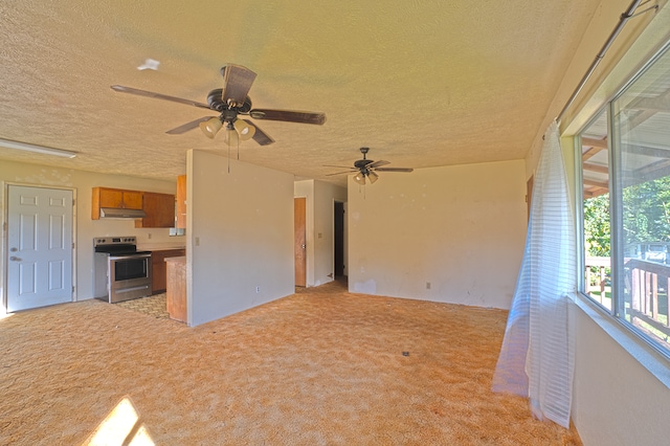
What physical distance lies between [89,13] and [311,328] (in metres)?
3.45

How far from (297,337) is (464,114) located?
9.76 ft

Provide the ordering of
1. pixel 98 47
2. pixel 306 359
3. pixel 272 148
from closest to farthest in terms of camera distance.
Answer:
pixel 98 47 < pixel 306 359 < pixel 272 148

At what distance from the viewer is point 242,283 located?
4531 mm

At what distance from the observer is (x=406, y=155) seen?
4191mm

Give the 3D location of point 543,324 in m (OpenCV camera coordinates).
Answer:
(1.40, 0.67, 1.92)

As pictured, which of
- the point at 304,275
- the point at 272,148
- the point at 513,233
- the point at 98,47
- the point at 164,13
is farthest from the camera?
the point at 304,275

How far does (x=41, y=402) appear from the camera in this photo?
2.20 meters

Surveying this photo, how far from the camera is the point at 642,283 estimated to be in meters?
1.22

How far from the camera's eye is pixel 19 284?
4.52 metres

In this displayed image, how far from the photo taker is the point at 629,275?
1.33 m

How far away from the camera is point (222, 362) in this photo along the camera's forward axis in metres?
2.80

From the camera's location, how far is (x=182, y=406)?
6.97 ft

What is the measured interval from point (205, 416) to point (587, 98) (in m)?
3.07

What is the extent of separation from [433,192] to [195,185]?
3785mm

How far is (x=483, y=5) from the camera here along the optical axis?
1328 millimetres

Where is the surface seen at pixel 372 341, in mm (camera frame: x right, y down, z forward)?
(426, 1363, 3289)

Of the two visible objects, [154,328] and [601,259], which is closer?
[601,259]

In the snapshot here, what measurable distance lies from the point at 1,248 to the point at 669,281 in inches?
278

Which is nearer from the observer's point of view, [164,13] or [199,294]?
[164,13]

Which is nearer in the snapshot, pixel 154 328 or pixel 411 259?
pixel 154 328

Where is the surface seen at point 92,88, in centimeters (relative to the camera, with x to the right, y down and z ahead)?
(-175, -97, 207)

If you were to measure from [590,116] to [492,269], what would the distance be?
134 inches
